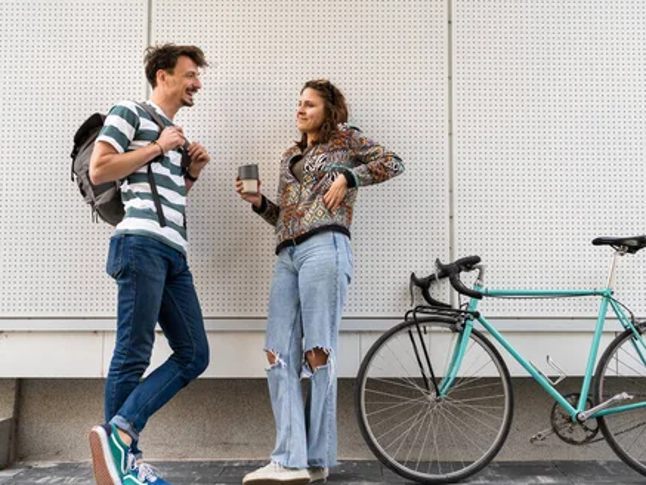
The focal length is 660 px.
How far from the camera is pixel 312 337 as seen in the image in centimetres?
304

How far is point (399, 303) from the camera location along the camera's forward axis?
138 inches

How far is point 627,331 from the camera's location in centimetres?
316

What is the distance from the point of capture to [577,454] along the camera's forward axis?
3.52 m

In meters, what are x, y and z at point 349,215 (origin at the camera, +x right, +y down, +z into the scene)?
(0.13, -0.13, 3.18)

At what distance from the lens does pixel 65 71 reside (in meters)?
3.71

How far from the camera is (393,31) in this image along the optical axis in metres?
3.60

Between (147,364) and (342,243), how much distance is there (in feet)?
3.36

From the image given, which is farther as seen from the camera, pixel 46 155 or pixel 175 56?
pixel 46 155

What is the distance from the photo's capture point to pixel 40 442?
3718 mm

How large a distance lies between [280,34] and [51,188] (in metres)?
1.50

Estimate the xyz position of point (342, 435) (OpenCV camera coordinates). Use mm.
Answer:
(107, 1053, 3608)

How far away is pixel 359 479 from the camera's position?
320cm

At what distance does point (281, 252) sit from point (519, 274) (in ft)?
4.26

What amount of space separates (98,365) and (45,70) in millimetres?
1644

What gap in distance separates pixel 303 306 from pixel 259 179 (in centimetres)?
79

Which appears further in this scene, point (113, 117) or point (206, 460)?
point (206, 460)

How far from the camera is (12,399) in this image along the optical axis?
3.71 m

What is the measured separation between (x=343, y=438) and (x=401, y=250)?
1.07 metres

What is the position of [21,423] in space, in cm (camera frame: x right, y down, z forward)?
(-165, 99, 374)
